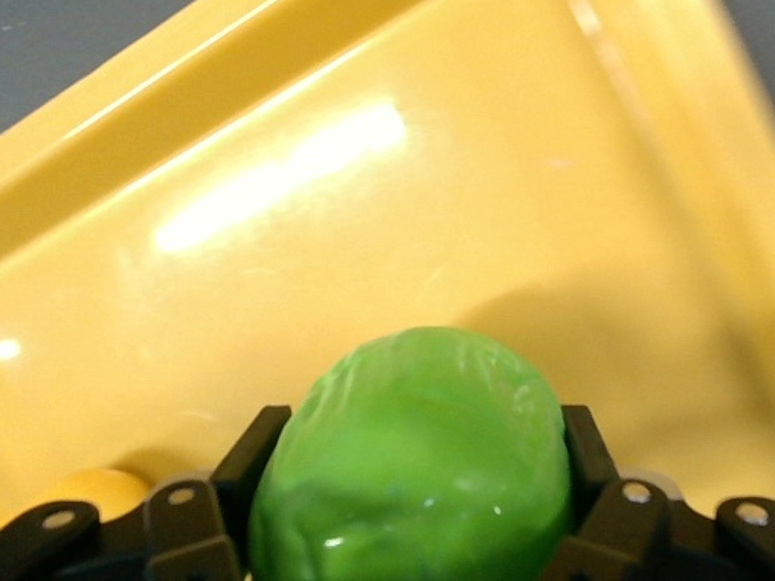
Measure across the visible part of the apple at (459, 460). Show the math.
Actual size ≈ 6.2 cm
Endpoints: (269, 460), (569, 460)
Size in pixels = 569 - 269 = 300 px
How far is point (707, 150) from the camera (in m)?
0.15
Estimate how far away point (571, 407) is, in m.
0.15
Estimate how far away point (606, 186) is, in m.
0.18
